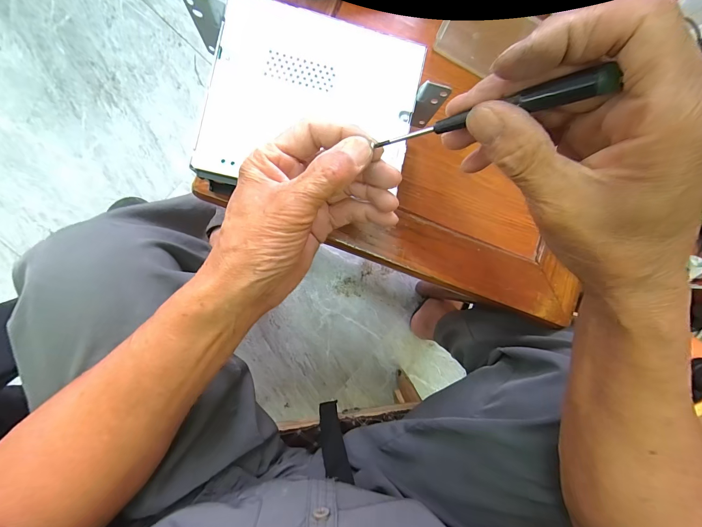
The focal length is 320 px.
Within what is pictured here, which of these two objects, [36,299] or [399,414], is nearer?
[36,299]

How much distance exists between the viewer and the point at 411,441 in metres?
0.382

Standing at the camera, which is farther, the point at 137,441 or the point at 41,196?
the point at 41,196

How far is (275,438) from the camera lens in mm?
388

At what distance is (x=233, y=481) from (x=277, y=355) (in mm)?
419

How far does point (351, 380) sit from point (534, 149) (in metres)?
0.705

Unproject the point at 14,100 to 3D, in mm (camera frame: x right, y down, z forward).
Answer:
(-710, -343, 664)

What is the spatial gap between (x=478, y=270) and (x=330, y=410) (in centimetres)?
31.6

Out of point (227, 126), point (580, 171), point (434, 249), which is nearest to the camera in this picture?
point (580, 171)

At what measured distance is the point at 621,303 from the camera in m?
0.168

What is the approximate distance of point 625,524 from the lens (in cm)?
21.4

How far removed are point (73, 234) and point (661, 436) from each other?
0.422 meters

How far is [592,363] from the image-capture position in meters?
0.210

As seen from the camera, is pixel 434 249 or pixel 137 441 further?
pixel 434 249

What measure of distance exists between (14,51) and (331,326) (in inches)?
35.21

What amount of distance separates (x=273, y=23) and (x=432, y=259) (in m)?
0.263

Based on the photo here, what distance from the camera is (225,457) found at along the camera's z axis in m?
0.312

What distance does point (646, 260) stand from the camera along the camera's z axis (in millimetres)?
146

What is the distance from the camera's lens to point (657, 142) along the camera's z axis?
0.119m

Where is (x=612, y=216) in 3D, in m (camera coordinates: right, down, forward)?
(0.116, -0.021, 0.140)

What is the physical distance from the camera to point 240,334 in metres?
0.225

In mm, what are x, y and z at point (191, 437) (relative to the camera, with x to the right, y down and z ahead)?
(-143, 156, 283)

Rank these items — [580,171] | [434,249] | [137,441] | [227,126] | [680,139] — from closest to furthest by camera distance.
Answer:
[680,139], [580,171], [137,441], [227,126], [434,249]
